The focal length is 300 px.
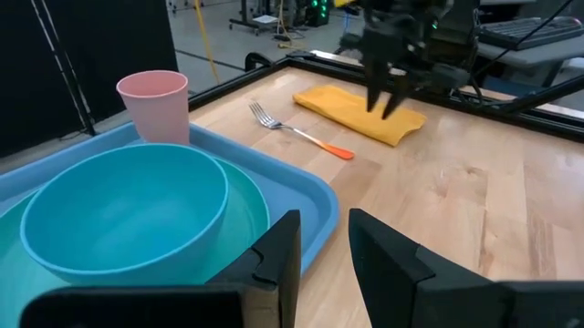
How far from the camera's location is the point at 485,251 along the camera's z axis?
0.33 metres

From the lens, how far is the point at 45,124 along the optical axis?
1963mm

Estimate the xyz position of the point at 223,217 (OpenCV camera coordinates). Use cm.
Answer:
(-5.7, 4.0, 23.7)

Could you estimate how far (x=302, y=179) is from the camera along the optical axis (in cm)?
37.5

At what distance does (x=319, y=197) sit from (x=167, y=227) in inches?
6.79

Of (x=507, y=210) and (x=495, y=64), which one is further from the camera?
(x=495, y=64)

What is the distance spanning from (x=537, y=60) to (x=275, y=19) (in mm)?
4723

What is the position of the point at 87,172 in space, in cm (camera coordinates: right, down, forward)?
(-18.8, 0.5, 26.5)

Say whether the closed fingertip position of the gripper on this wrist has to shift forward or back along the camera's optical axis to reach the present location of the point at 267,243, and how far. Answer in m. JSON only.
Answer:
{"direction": "back", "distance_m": 0.032}

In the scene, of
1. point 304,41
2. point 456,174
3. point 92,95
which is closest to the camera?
point 456,174

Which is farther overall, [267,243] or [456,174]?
[456,174]

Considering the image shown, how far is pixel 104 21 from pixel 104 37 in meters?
0.11

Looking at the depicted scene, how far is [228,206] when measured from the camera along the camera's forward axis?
34.1 centimetres

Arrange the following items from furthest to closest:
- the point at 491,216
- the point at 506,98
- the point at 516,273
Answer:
the point at 506,98 > the point at 491,216 > the point at 516,273

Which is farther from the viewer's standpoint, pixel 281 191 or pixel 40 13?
pixel 40 13

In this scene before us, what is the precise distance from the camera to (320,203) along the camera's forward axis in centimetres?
35.6

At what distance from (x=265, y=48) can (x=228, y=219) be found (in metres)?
4.04

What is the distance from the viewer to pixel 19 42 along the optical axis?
67.14 inches

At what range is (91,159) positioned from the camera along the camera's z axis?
0.27 m

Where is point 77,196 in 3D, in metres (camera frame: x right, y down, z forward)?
(-0.193, 0.026, 0.260)

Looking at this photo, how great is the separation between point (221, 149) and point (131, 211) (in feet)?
0.53

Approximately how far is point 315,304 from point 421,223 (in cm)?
17.2

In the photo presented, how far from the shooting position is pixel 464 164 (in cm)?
46.6

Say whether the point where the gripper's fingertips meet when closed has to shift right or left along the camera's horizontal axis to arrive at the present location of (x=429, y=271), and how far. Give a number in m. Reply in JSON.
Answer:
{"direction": "right", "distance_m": 0.018}

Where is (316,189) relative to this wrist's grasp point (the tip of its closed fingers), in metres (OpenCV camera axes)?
(0.017, 0.008, 0.255)

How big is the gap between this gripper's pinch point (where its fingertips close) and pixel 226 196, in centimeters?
14.6

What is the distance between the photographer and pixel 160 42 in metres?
2.48
